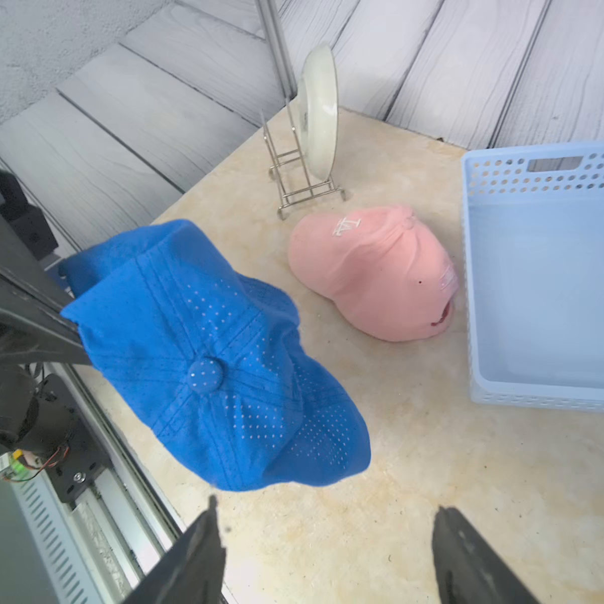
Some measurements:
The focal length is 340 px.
With x increasing rightward, is the step dx from the blue cap near (x=188, y=332) to the image centre positive?
yes
Which way would you flick the pink cap near (x=369, y=256), right or left from the camera's view, to widen its gap to the blue cap near (x=188, y=332)?
right
Suppose the gripper grabbed at its current spot and missed the pink cap near (x=369, y=256); from the camera's view, was the miss to the left or right of the pink cap near (x=369, y=256)?
left
If the camera fired its flash, would the blue cap near (x=188, y=332) catch more of that light than the pink cap near (x=369, y=256)?
yes
